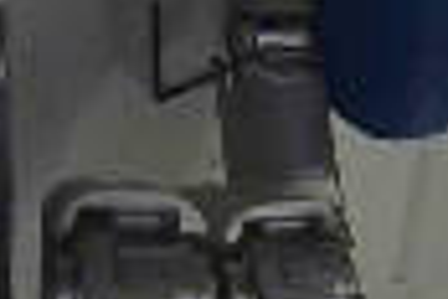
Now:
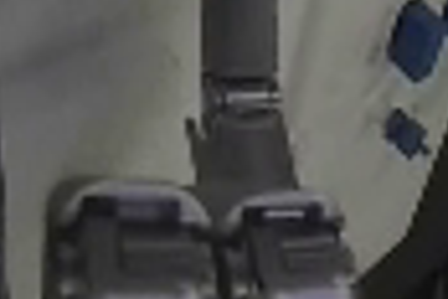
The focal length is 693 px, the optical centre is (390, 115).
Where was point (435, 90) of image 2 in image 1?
out of view
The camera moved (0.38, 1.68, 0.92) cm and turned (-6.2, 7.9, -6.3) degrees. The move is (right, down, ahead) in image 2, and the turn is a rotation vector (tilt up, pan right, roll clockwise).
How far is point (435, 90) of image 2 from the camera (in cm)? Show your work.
Same point in image 1: out of view, so can't triangulate
Depth ≈ 37.1 cm
